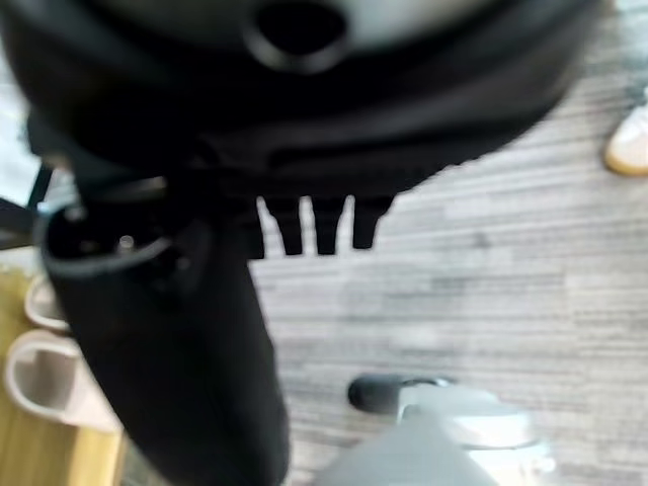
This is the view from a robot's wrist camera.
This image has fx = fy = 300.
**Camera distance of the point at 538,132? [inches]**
22.7 inches

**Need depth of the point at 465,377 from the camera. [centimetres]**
50.4 centimetres

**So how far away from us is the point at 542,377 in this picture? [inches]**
18.5 inches

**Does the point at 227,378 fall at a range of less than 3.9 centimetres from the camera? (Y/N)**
N

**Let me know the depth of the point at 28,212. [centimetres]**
28.6 centimetres

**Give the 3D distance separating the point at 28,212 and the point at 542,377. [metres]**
0.682 metres

